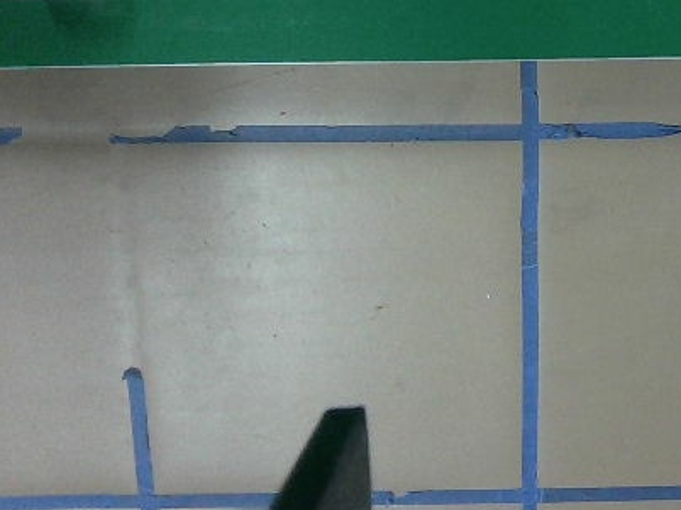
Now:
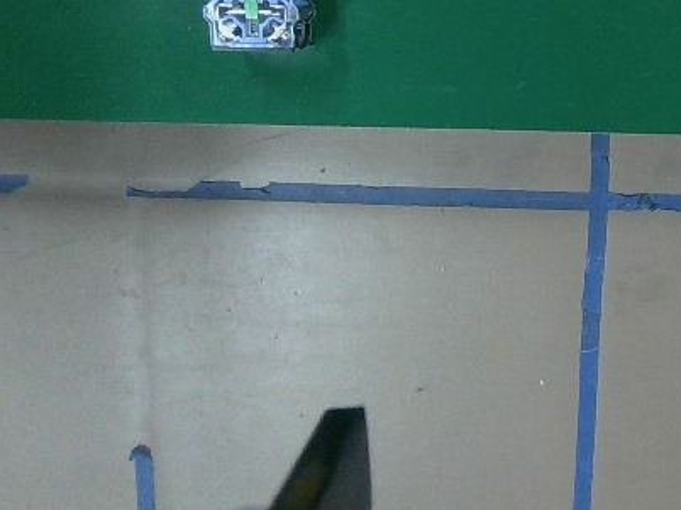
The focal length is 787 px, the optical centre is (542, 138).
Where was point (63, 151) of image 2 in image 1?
[52, 104]
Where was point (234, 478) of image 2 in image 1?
[217, 395]
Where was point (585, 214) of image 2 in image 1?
[519, 143]
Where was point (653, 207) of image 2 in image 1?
[578, 135]
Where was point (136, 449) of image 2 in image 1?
[128, 371]
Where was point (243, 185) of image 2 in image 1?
[212, 129]
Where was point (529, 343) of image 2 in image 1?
[474, 262]
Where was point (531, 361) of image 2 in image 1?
[477, 279]
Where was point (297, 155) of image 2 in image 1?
[259, 99]
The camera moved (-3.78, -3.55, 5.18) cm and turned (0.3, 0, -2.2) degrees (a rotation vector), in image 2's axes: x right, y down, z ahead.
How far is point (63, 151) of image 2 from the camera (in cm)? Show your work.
Match in image 1: (52, 104)
Lens distortion: small
Without the rotation = (52, 104) rotated by (-0.3, 0, 2.2) degrees = (54, 89)
Parallax in y = 89 - 151 = -62 px
Pixels from centre = 89 - 138 = -49 px
Depth = (focal length * move down - pixels from centre * move ahead) / parallax = (787 * (-3.55) - (-49) * 5.18) / (-62) = (-2793.85 - (-253.82)) / (-62) = -2540.03 / (-62) = 41.0 cm
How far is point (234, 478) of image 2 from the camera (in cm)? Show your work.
Match in image 1: (217, 395)
Lens distortion: small
Without the rotation = (217, 395) rotated by (-0.3, 0, 2.2) degrees = (207, 387)
Parallax in y = 387 - 478 = -91 px
Pixels from centre = 387 - 138 = 249 px
Depth = (focal length * move down - pixels from centre * move ahead) / parallax = (787 * (-3.55) - 249 * 5.18) / (-91) = (-2793.85 - 1289.82) / (-91) = -4083.67 / (-91) = 44.9 cm
